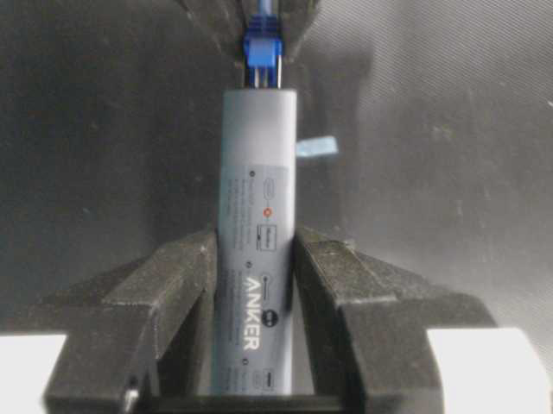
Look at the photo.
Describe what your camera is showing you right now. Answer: A slim silver Anker device is held upright between dark blocks over a dark surface, with a blue connector at its top end and a small light blue piece lying nearby.
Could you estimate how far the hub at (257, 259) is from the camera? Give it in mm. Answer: 146
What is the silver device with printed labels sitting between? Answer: Two dark clamp-like blocks
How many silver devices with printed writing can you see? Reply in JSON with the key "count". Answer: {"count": 1}
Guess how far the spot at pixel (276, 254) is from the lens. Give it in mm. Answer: 147
